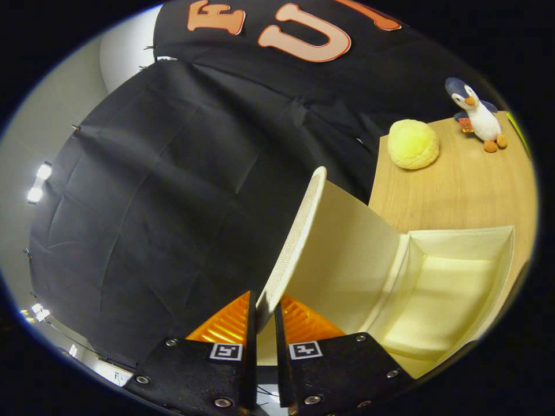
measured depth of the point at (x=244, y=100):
806 millimetres.
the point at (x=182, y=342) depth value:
56 millimetres.
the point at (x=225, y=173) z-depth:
777 millimetres.
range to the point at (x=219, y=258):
738 millimetres.
